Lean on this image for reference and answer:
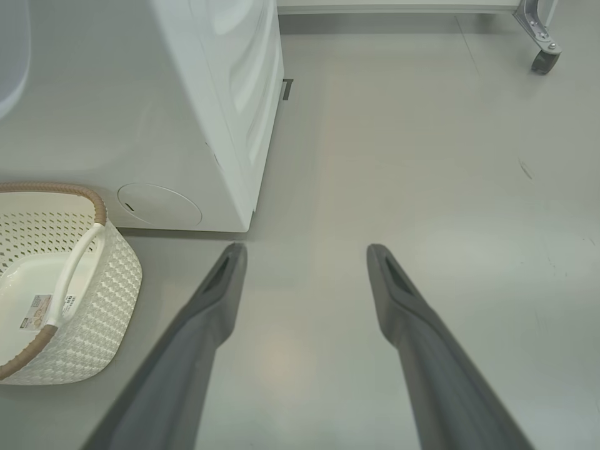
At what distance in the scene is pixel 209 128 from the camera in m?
0.28

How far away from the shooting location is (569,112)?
1.931 ft

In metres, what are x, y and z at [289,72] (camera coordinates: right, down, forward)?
(-0.025, -0.347, 0.694)

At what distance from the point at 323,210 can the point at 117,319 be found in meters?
0.31

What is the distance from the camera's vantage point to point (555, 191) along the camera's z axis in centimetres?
48.8

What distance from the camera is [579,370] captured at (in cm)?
34.7

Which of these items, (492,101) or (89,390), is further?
(492,101)

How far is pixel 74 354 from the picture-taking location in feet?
0.96

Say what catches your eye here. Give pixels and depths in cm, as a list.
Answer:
- white washing machine (195, 125): 27.3 cm
- basket (20, 186): 34.7 cm

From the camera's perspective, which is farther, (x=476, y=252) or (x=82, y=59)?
(x=476, y=252)

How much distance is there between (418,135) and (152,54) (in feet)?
1.57

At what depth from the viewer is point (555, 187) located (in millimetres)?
492

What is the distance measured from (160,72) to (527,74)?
771 millimetres

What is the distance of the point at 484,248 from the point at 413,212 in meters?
0.11

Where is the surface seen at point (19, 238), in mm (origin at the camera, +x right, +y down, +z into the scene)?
(-403, 19, 421)

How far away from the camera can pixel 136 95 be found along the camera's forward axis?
24.8cm

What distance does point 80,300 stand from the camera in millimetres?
288

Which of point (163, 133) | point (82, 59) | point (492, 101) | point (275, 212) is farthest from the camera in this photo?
point (492, 101)
